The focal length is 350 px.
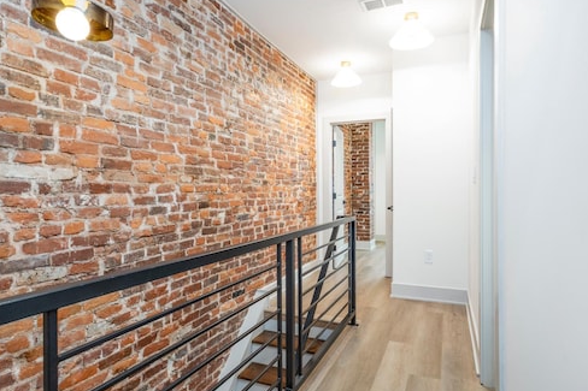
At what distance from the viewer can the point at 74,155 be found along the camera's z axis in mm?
1722

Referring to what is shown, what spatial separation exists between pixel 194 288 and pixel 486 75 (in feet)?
7.85

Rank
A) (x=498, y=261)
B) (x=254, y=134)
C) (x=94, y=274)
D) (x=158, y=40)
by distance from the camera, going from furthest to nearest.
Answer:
1. (x=254, y=134)
2. (x=158, y=40)
3. (x=94, y=274)
4. (x=498, y=261)

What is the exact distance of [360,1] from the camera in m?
2.78

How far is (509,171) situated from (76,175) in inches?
73.6

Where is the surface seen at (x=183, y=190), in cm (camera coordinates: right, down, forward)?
(-76, -3, 242)

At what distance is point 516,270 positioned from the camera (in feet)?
3.21

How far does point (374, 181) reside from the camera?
22.9ft

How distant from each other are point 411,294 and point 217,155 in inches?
95.9

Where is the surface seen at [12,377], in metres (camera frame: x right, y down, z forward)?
(-1.17, 0.76, 1.49)

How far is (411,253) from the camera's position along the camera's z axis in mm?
3636

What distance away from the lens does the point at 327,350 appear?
7.86 feet

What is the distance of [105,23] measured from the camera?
145 centimetres

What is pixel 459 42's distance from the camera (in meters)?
3.37

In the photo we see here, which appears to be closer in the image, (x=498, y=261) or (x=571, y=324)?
(x=571, y=324)

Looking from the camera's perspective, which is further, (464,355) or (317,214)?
(317,214)

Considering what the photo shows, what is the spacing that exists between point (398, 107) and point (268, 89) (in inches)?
54.8

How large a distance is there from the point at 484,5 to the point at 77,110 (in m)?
2.25

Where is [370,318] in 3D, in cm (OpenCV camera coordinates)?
(69, 110, 307)

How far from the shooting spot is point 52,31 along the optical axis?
5.40 ft

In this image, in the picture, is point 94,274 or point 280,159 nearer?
point 94,274

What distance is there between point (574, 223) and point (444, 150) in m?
3.16

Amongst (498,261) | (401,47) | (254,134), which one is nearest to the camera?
(498,261)
